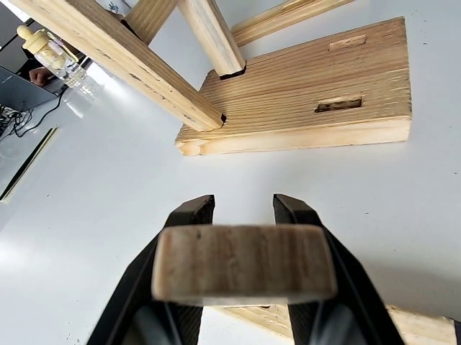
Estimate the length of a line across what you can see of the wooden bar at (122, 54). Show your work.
Actual size ≈ 3.3 cm
Edge pixels: (111, 70), (135, 36)
Apparent size = √((135 - 111)² + (70 - 36)²) = 42 px
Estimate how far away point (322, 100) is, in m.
0.19
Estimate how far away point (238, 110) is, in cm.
23.4
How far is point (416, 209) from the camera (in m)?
0.14
